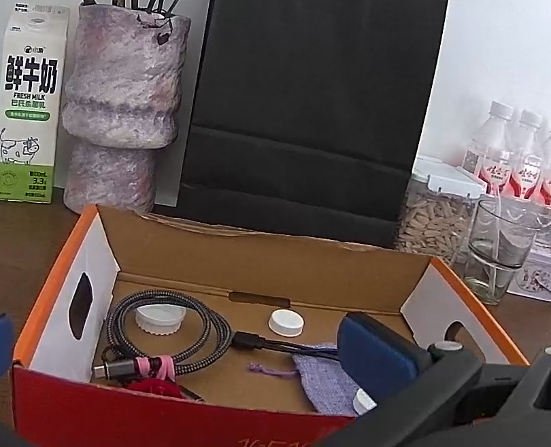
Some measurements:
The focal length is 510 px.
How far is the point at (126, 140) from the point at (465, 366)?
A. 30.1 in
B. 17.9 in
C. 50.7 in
B.
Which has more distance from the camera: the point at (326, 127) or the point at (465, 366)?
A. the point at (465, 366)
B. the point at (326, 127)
B.
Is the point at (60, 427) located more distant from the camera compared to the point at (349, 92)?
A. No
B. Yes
A.
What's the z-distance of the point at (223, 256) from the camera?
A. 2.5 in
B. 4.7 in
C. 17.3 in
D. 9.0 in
C.
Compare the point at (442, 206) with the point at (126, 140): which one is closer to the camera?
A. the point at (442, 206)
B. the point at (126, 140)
B.
